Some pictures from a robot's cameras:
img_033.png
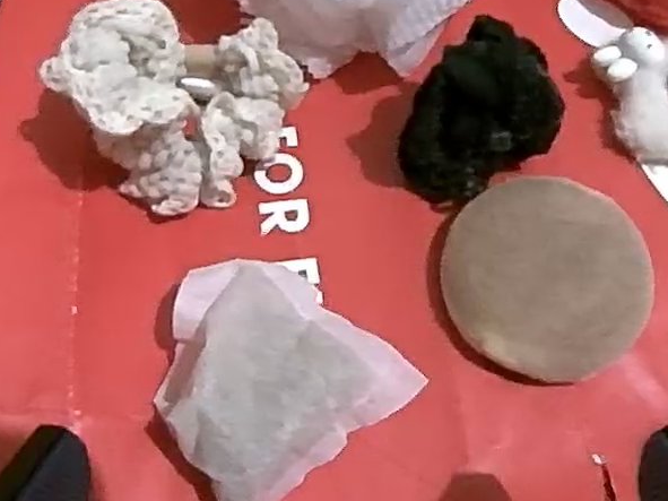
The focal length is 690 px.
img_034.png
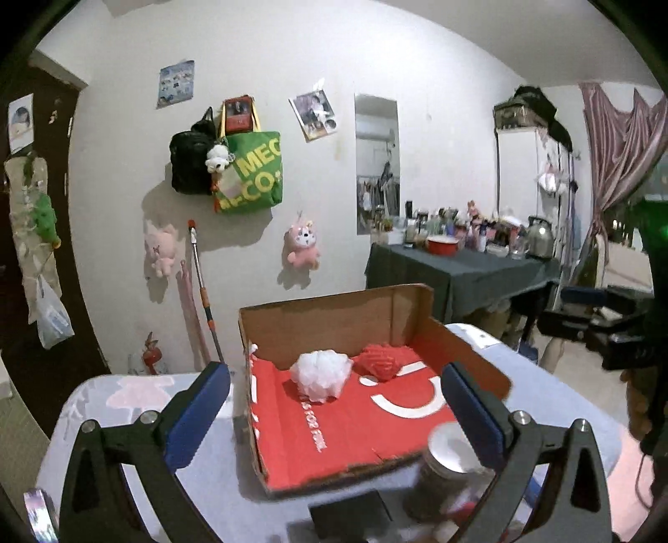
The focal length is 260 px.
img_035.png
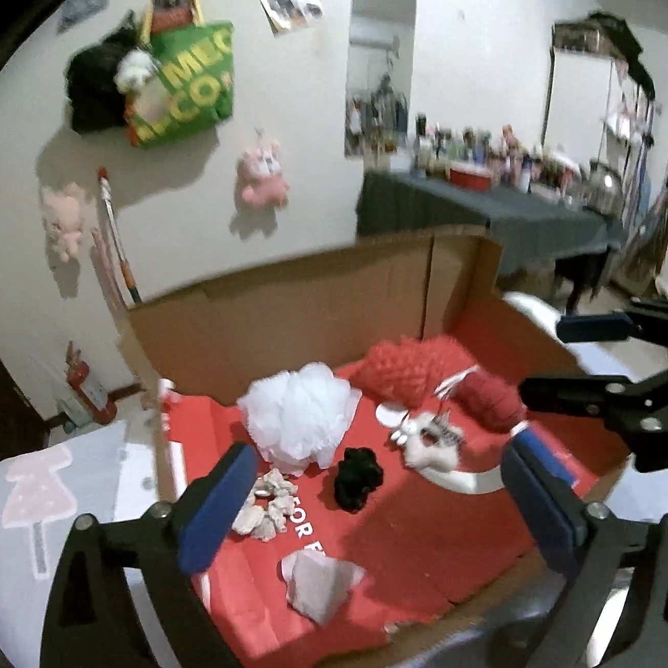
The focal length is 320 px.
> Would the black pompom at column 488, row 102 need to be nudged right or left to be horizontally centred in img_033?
left
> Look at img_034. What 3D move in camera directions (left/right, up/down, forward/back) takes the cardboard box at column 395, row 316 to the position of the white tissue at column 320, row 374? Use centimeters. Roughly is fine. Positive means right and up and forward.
[-14, -8, -12]
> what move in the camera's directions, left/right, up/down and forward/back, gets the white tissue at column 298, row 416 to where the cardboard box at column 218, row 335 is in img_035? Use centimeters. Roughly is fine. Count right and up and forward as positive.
[-8, +6, +2]
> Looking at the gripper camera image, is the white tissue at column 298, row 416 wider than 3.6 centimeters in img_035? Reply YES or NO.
YES
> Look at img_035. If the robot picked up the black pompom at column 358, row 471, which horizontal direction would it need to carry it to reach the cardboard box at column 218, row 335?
left
